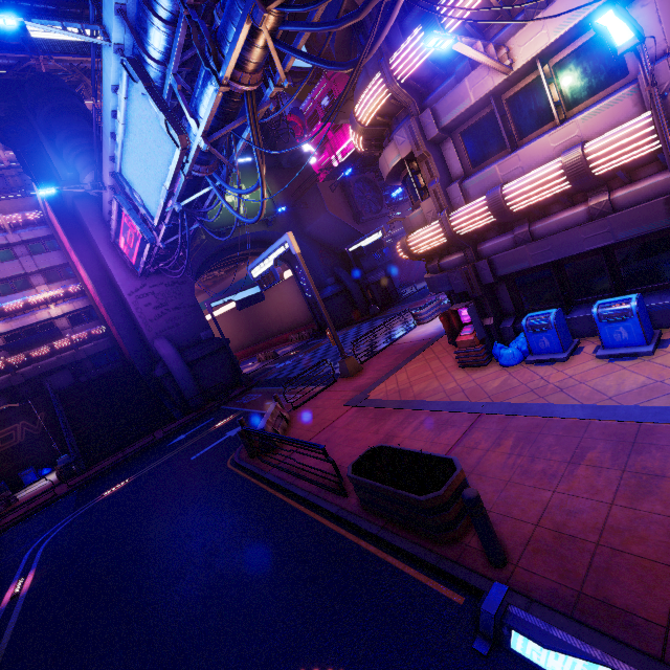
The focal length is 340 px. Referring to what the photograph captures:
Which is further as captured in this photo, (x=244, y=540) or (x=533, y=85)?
(x=533, y=85)

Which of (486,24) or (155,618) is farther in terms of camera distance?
(486,24)

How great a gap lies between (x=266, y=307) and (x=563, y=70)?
41535mm

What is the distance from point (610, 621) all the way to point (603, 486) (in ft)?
6.33

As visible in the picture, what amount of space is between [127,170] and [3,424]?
24723mm

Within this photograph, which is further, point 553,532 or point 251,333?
point 251,333

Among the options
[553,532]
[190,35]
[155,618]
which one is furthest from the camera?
[190,35]

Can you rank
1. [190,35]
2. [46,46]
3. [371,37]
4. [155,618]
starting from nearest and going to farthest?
1. [155,618]
2. [371,37]
3. [190,35]
4. [46,46]

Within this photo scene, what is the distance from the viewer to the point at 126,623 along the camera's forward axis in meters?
6.65

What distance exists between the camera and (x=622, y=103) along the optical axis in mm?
7008

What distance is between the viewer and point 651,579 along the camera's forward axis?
352 cm

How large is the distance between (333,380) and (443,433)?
28.1ft

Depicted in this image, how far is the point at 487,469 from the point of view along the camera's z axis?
610 cm

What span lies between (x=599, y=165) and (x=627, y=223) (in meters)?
1.54

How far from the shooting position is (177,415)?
25.2 metres

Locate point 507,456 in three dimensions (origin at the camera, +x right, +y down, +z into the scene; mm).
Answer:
(3179, 2251, 6184)

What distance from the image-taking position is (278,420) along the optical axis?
1270cm

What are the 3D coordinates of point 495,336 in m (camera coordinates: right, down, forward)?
(5.20, 0.05, 10.84)

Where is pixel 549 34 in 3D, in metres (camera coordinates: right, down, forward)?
(4.71, -6.62, 7.37)

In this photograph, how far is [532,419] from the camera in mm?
6918

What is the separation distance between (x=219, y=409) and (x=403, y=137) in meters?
19.5

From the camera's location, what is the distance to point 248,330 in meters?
50.2

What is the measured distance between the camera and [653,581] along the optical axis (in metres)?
3.50
